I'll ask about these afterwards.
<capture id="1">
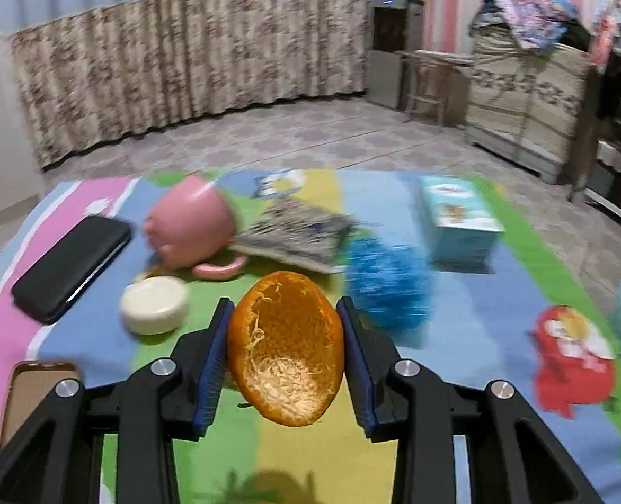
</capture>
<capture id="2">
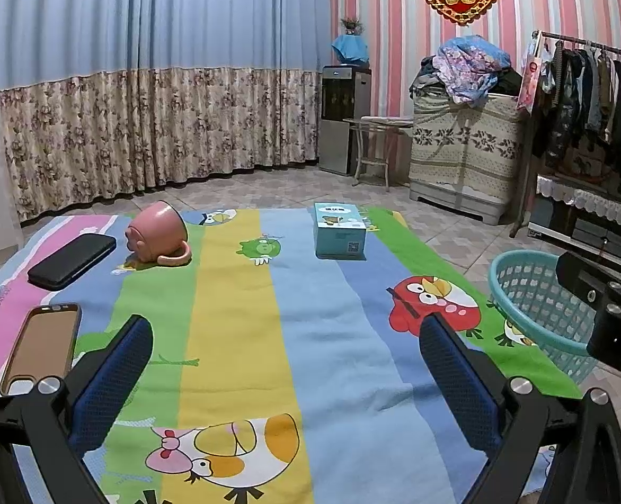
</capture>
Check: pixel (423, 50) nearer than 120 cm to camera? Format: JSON {"estimate": false}
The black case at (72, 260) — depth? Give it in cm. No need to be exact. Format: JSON {"estimate_cm": 39}
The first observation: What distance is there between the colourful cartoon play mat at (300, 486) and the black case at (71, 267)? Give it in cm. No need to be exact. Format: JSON {"estimate_cm": 29}
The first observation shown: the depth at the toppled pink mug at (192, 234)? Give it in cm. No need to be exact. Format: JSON {"estimate_cm": 27}
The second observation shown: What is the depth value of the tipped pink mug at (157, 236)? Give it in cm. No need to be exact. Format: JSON {"estimate_cm": 42}
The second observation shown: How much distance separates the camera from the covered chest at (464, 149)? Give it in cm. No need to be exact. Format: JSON {"estimate_cm": 195}
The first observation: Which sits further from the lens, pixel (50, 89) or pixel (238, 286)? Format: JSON {"estimate": "pixel (50, 89)"}
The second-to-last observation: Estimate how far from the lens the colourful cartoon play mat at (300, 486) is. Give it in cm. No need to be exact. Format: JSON {"estimate_cm": 16}
